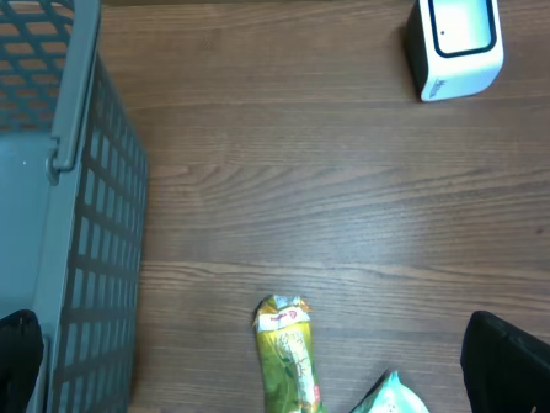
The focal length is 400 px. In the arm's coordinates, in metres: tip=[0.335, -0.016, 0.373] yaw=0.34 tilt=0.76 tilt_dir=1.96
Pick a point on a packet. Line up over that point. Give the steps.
Packet: pixel (283, 331)
Spot straight below the gripper: (260, 320)
Error right in the picture ~ 0.024 m
Error up in the picture ~ -0.010 m
Picture right, in the arm's axes = (cos(yaw), sin(yaw)) = (cos(0.34), sin(0.34)) = (0.943, 0.333)
Picture up, in the arm's axes = (-sin(yaw), cos(yaw)) = (-0.333, 0.943)
Move = error right * picture right + error up * picture up = 0.024 * (0.943, 0.333) + (-0.010) * (-0.333, 0.943) = (0.026, -0.001) m
Goal = tip + move = (0.335, -0.016) + (0.026, -0.001) = (0.361, -0.017) m
Distance to move = sqrt(0.026**2 + (-0.001)**2) = 0.026 m
Lined up to begin with (within 0.02 m)? 0.026 >= 0.02, so no
